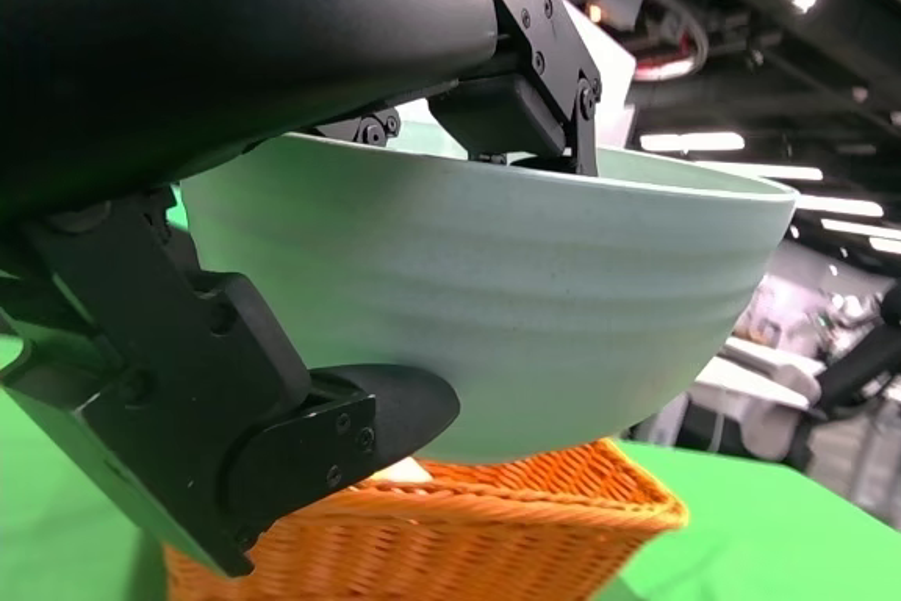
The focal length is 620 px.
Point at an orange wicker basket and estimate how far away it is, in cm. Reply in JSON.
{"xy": [452, 523], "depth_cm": 27.3}
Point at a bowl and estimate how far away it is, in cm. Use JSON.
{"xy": [501, 290], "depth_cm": 10.2}
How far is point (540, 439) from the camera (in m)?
0.121
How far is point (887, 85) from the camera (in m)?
4.385
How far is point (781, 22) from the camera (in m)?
4.175
